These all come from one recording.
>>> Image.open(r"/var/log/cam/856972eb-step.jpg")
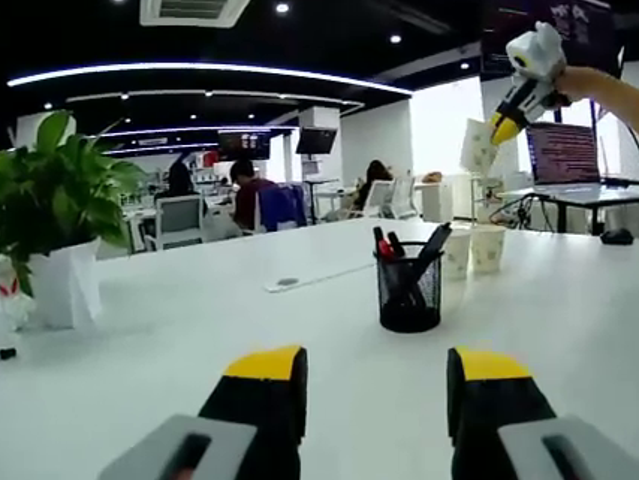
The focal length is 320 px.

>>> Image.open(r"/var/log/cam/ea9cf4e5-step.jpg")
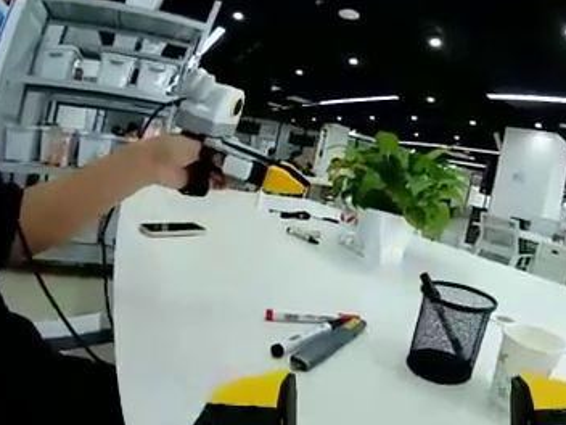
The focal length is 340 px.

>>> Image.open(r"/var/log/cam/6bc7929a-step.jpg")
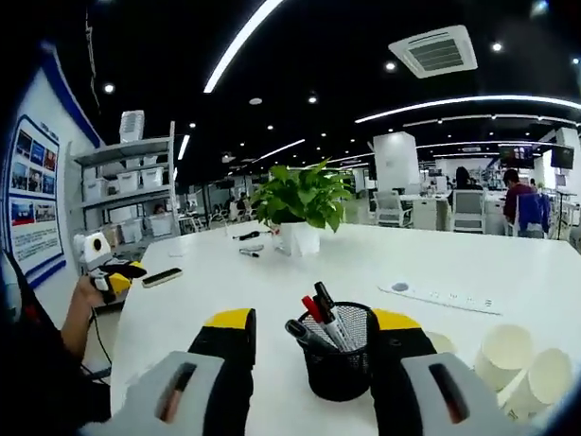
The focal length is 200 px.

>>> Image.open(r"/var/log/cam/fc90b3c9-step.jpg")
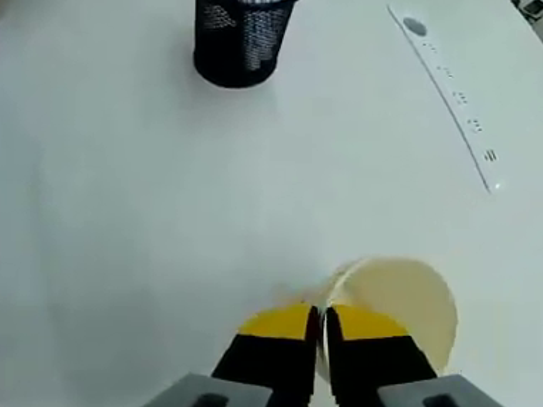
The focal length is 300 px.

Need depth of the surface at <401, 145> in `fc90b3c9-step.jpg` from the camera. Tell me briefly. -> It's 0.27 m away.
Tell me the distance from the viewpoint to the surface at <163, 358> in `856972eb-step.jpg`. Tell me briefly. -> 0.34 m from the camera.
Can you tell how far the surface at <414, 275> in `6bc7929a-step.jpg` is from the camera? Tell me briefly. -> 0.42 m from the camera.
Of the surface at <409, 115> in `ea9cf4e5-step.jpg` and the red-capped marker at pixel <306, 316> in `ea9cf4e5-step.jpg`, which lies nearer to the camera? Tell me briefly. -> The red-capped marker at pixel <306, 316> in `ea9cf4e5-step.jpg` sits closer.
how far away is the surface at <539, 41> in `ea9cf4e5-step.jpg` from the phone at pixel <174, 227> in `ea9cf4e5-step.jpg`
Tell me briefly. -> Roughly 3.52 m.
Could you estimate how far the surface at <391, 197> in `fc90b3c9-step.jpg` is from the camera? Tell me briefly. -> The surface at <391, 197> in `fc90b3c9-step.jpg` sits about 0.25 m away.
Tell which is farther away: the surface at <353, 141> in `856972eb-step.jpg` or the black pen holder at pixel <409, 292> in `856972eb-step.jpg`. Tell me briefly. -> The surface at <353, 141> in `856972eb-step.jpg`.
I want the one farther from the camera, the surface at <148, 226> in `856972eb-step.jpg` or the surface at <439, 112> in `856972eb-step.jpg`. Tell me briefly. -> The surface at <439, 112> in `856972eb-step.jpg`, by depth.
